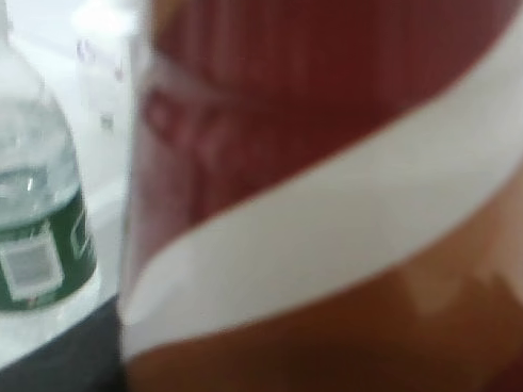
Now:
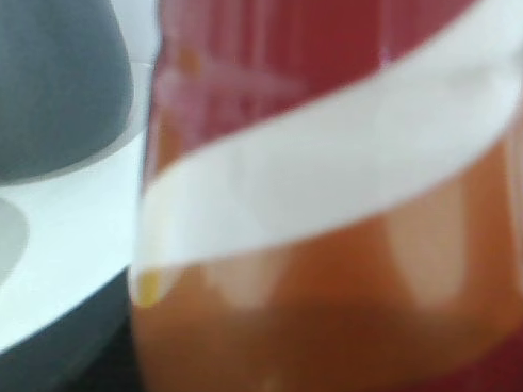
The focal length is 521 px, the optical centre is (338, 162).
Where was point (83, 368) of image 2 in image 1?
on the gripper
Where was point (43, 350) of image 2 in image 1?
on the gripper
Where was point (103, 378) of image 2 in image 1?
on the gripper
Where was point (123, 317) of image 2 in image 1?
on the gripper
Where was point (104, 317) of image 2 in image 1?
on the gripper
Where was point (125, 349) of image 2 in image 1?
on the gripper
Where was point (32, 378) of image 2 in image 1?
on the gripper
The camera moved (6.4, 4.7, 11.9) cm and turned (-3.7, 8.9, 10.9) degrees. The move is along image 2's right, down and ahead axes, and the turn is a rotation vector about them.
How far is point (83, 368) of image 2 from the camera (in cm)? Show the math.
Match in image 1: it moves with the camera, so can't triangulate
Depth ~ 7.2 cm
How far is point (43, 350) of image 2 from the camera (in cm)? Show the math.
Match in image 1: it moves with the camera, so can't triangulate
Depth ~ 7.5 cm
